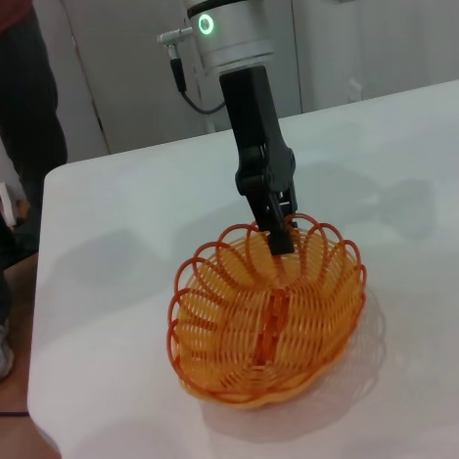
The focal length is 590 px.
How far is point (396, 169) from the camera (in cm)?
66.3
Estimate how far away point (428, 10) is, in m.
1.080
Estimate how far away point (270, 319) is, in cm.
45.7
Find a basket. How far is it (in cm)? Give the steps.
Location: (259, 321)
Edge pixels: (168, 330), (364, 294)
Span in the image = √((364 − 168)² + (330 − 294)²) = 199 px
True span ≈ 14.7 cm
Depth = focal length × true span / span in the image = 590 × 14.7 / 199 = 43.6 cm
